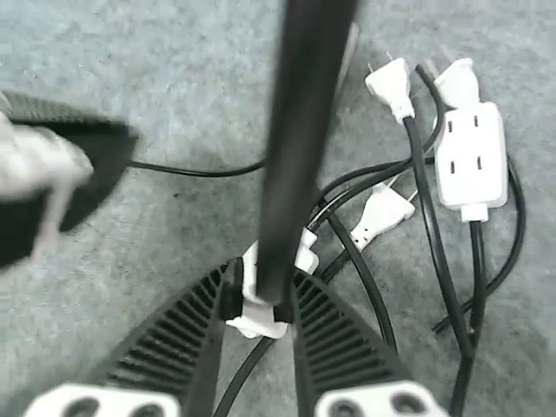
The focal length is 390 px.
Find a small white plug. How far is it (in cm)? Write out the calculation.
Pixel: (387, 82)
Endpoints: (384, 65), (398, 122)
Span in pixels = √((398 − 384)² + (122 − 65)²) = 59 px
Actual span ≈ 3.4 cm
Depth = focal length × actual span / span in pixels = 390 × 3.4 / 59 = 22.5 cm
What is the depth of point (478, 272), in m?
0.190
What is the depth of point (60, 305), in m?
0.220
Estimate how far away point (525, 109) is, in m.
0.212
